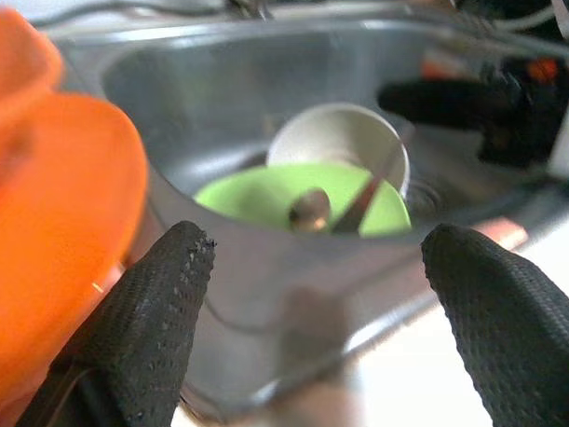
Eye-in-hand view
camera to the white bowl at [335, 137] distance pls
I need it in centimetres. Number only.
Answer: 47.1
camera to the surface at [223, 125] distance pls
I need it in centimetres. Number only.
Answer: 49.7
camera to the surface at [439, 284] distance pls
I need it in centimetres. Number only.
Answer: 9.4
